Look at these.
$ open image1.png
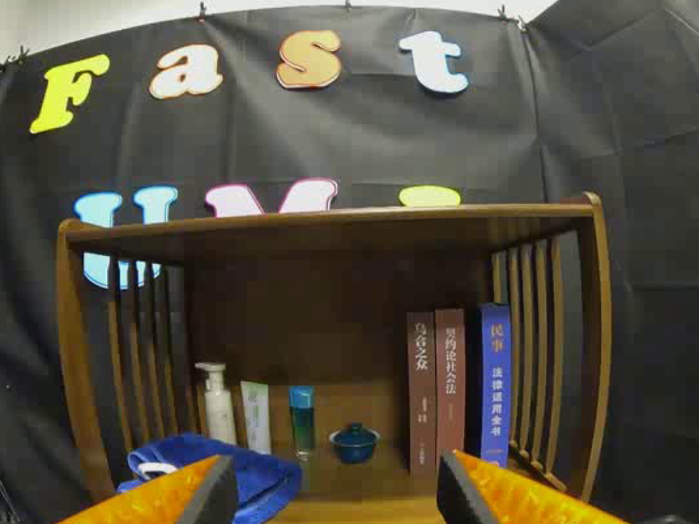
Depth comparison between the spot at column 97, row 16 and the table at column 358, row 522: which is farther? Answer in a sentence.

Of the spot at column 97, row 16 and the table at column 358, row 522, the one sitting further away is the spot at column 97, row 16.

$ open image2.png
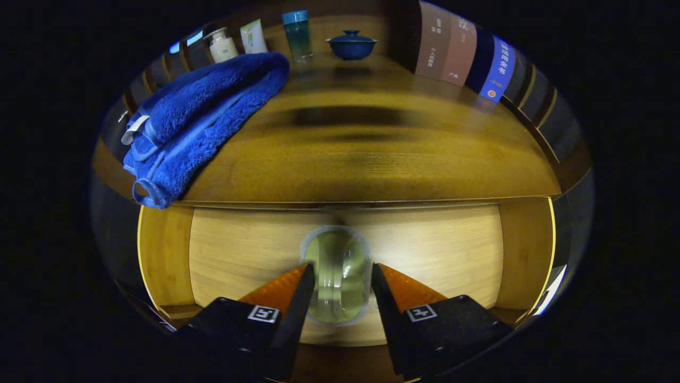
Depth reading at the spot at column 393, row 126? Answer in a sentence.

The distance from the camera to the spot at column 393, row 126 is 0.101m.

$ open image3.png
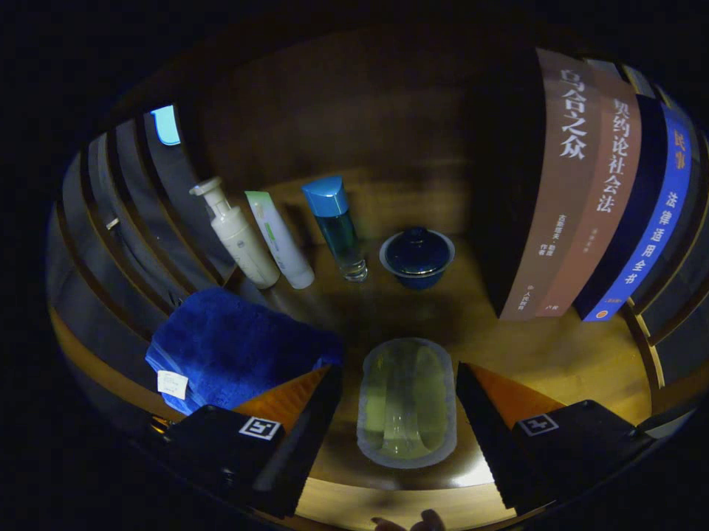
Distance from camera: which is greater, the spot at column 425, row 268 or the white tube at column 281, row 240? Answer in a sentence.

Of the spot at column 425, row 268 and the white tube at column 281, row 240, the more distant from the viewpoint is the white tube at column 281, row 240.

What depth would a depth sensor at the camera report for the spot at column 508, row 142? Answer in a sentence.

The z-distance from the camera to the spot at column 508, row 142 is 0.129m.

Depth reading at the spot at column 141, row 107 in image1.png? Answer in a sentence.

Relative to the camera, the spot at column 141, row 107 in image1.png sits at a depth of 1.143m.

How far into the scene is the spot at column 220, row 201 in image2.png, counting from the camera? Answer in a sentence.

The z-distance from the camera to the spot at column 220, row 201 in image2.png is 0.085m.

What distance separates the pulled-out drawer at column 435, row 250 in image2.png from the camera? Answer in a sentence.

From the lens, the pulled-out drawer at column 435, row 250 in image2.png is about 0.181m away.

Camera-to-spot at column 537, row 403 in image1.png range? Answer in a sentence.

The spot at column 537, row 403 in image1.png lies at roughly 0.506m from the camera.

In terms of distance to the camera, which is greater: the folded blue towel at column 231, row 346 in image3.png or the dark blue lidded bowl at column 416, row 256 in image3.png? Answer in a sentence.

Of the two, the folded blue towel at column 231, row 346 in image3.png and the dark blue lidded bowl at column 416, row 256 in image3.png, the farther is the dark blue lidded bowl.

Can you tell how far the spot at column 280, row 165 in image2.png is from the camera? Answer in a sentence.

The camera sees the spot at column 280, row 165 in image2.png at a depth of 0.092m.

